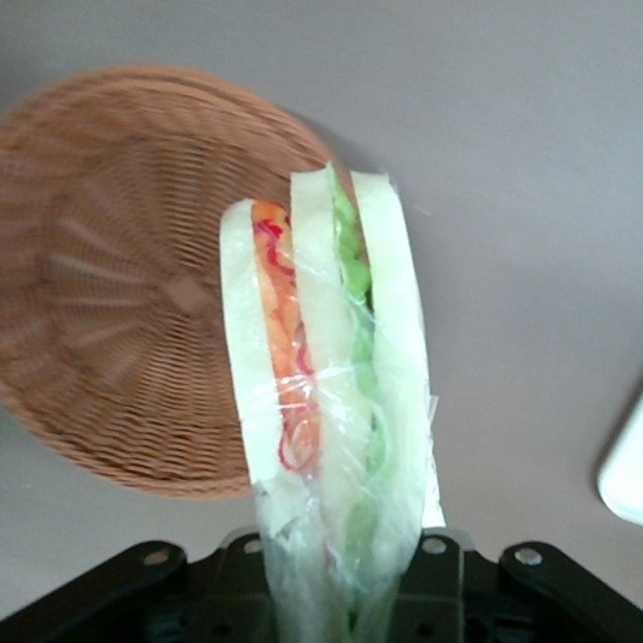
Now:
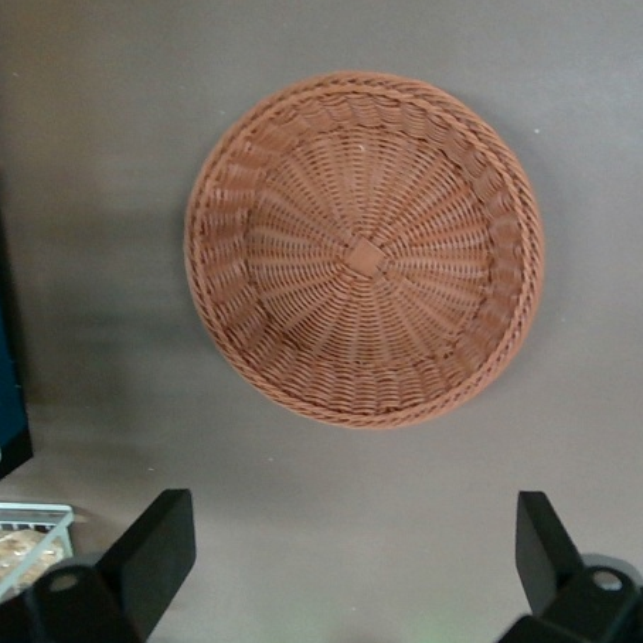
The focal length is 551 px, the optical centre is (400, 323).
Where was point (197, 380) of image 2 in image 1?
out of view
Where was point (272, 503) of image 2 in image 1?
[20, 536]
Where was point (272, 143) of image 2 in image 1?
[99, 127]
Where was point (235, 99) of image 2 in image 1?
[74, 58]
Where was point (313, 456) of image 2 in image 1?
[82, 495]
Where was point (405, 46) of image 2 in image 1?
[296, 65]
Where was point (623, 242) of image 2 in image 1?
[486, 359]
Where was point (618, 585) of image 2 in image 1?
on the gripper
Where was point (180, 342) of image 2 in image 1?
out of view
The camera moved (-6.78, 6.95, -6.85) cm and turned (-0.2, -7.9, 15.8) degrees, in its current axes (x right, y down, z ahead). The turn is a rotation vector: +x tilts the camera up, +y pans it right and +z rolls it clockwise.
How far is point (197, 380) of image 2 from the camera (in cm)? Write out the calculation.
Same point in image 1: out of view, so can't triangulate
Estimated depth ~ 55.5 cm
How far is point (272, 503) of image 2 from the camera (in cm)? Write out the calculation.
Same point in image 1: (20, 536)
Lens distortion: small
Without the rotation = (20, 536) rotated by (0.2, 7.9, -15.8) degrees = (187, 597)
Disparity in y = 597 - 503 = 94 px
Pixels from centre = 597 - 323 = 274 px
Depth = (focal length * move down - pixels from centre * move ahead) / disparity = (551 * 6.95 - 274 * (-6.85)) / 94 = (3829.45 - (-1876.9)) / 94 = 5706.35 / 94 = 60.7 cm
